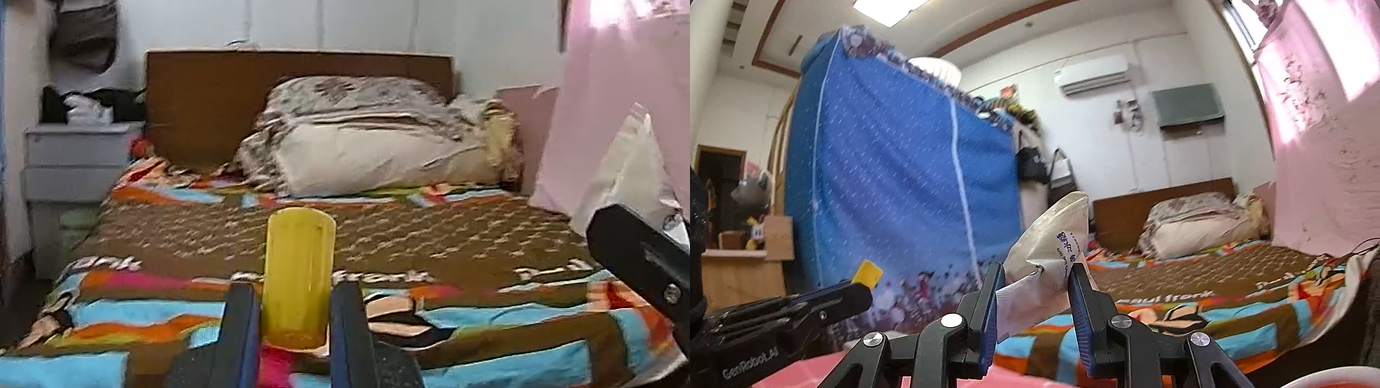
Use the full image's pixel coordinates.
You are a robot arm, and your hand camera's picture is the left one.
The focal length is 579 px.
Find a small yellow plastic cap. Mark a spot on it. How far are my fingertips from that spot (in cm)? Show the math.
Where the fingertips would meet: at (288, 311), depth ≈ 13.1 cm
Small yellow plastic cap: at (297, 280), depth ≈ 11.8 cm
Forward = object depth − fingertip depth = 11.8 − 13.1 = -1.3 cm
Right of the fingertips ≈ 0.2 cm
Down from the fingertips ≈ -1.0 cm
Total distance = √(forward² + right² + down²) = √((-1.3)² + 0.2² + (-1.0)²) = 1.7 cm
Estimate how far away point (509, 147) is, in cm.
217.0
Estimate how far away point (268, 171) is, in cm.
211.7
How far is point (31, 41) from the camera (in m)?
2.132
